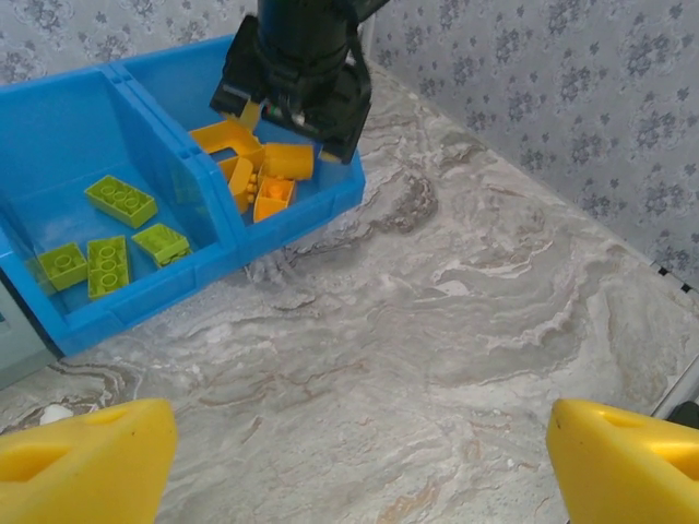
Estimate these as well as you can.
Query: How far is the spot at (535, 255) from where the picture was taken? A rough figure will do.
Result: around 19 inches
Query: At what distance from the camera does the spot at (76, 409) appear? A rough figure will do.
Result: around 13 inches
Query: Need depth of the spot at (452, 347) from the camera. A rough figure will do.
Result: around 16 inches
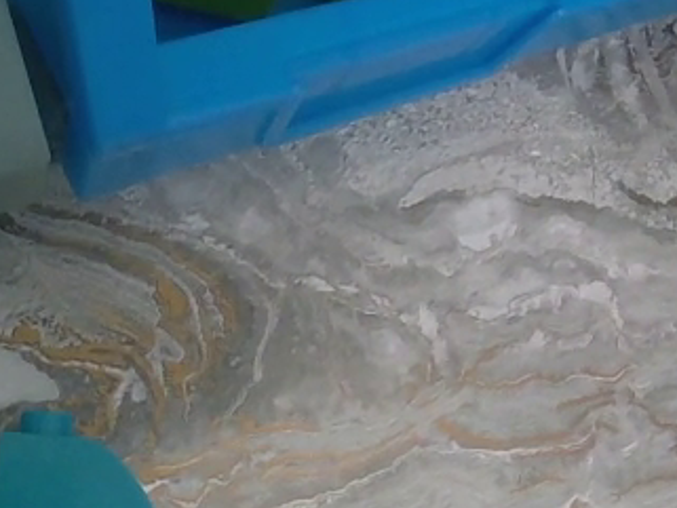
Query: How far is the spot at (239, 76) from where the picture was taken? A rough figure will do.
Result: around 6 inches
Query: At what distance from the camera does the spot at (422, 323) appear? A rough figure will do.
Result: around 9 inches
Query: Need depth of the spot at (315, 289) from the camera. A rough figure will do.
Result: around 8 inches
